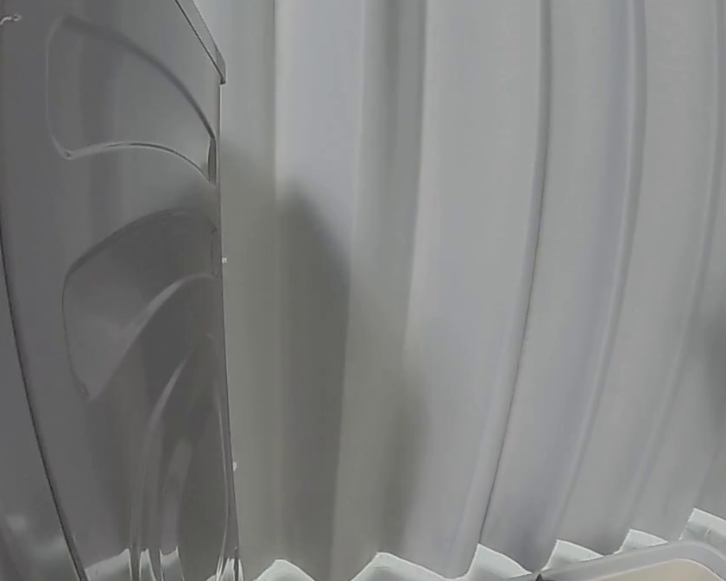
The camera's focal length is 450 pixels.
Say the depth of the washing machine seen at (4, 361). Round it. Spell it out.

nine centimetres

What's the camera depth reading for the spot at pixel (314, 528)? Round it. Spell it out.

seventy-one centimetres

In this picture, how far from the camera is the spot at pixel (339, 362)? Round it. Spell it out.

sixty-three centimetres

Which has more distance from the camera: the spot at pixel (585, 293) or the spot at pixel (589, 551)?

the spot at pixel (589, 551)

